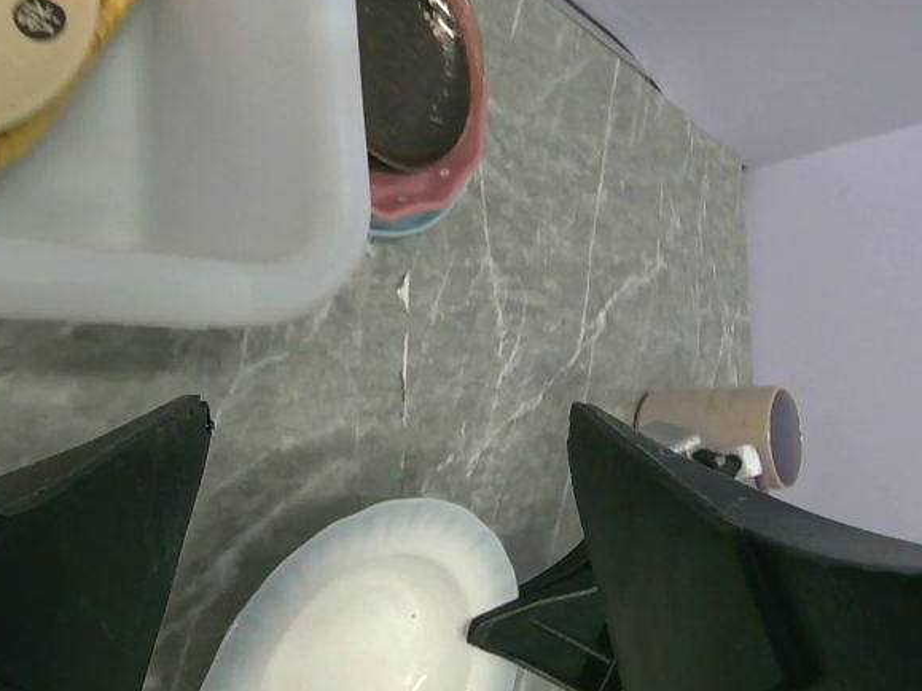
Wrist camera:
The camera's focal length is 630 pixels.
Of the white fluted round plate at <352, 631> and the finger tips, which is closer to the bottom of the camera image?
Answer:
the white fluted round plate at <352, 631>
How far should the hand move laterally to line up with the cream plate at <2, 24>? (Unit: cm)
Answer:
left 13.8 cm
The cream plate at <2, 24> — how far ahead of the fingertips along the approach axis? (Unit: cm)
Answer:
13.7 cm
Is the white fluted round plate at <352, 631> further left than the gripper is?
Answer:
yes
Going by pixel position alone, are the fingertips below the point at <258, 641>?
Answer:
no
